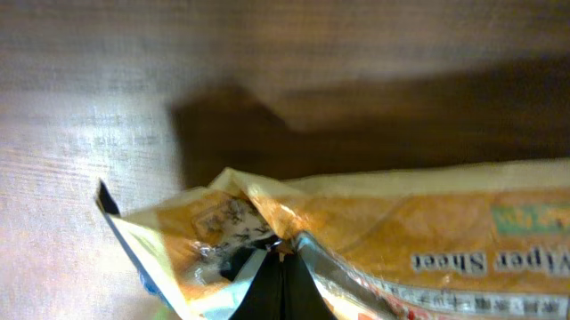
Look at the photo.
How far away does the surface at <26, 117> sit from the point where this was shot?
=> about 7.4 centimetres
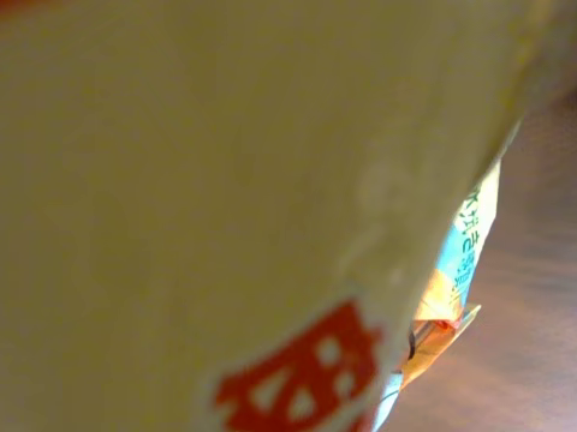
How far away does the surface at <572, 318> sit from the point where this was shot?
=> about 16.8 centimetres
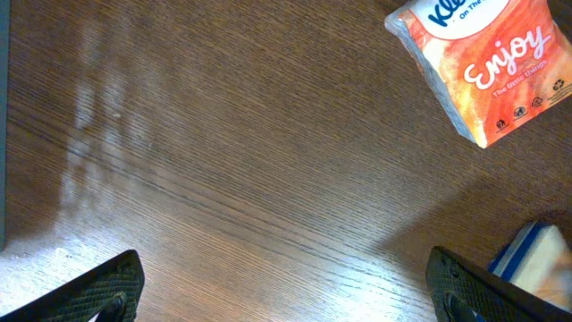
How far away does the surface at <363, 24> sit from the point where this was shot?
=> about 14.8 centimetres
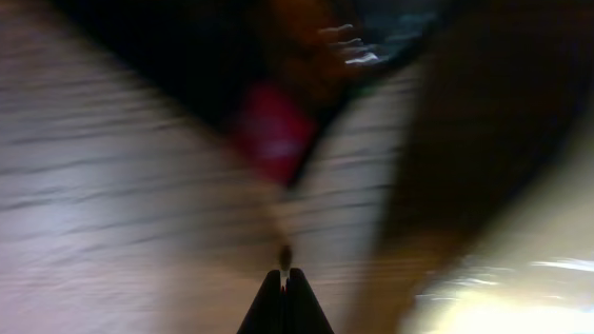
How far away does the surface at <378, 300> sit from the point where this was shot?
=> about 11.0 centimetres
